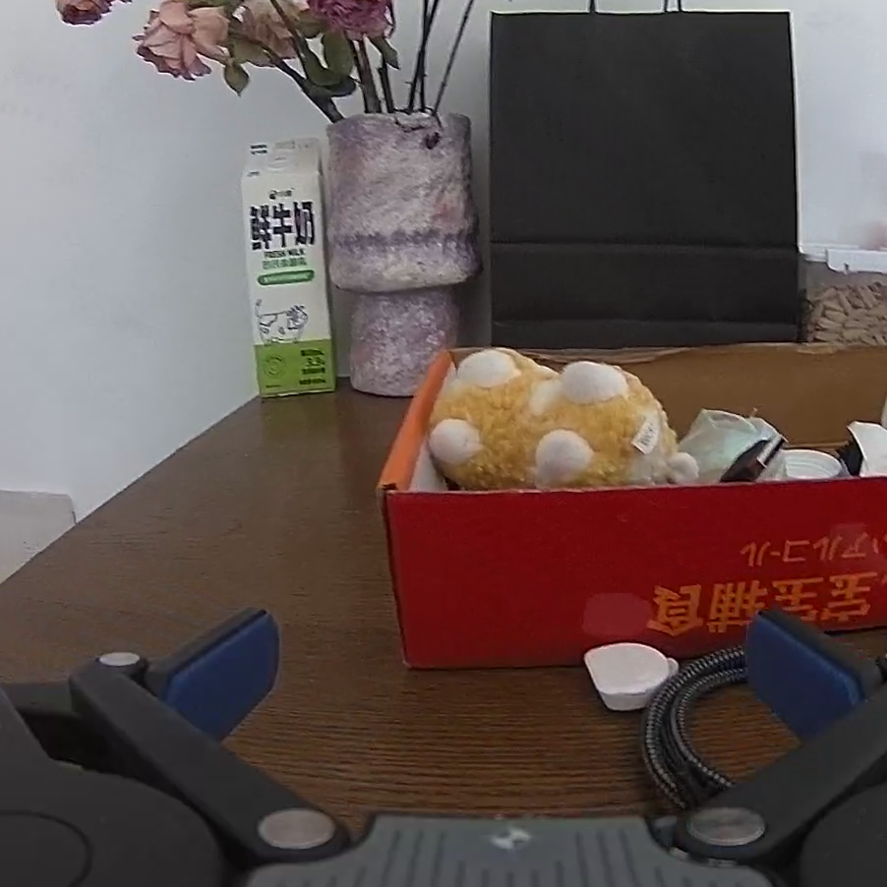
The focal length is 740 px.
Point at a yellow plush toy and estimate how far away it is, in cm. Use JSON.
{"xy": [540, 423], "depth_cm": 27.4}
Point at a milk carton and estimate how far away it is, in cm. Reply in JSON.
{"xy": [287, 268], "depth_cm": 61.5}
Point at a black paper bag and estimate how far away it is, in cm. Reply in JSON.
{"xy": [643, 170], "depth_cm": 55.4}
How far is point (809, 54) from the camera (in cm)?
59.9
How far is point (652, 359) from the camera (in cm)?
44.2
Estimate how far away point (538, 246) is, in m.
0.578
